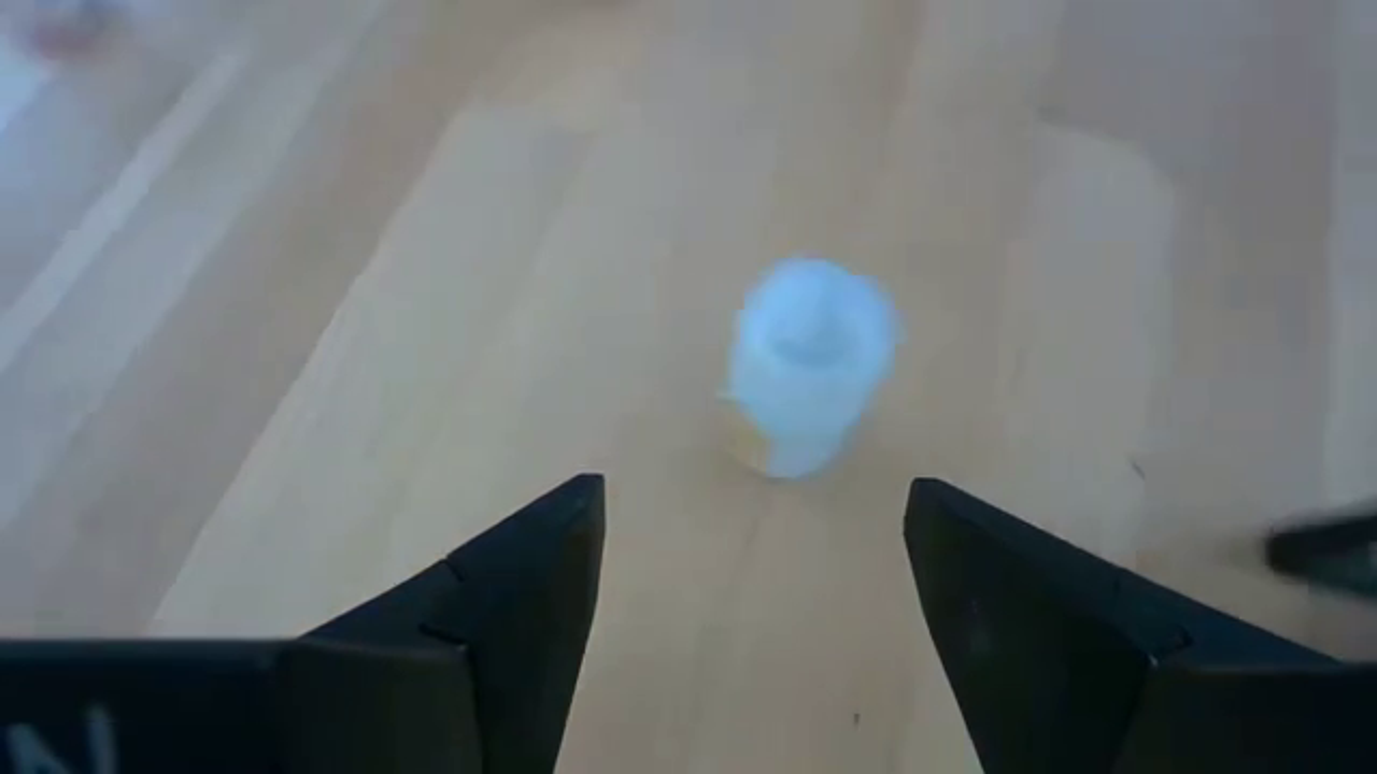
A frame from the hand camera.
The true width of the tiny whitish medicine bottle is 33 millimeters.
The depth of the tiny whitish medicine bottle is 139 millimeters.
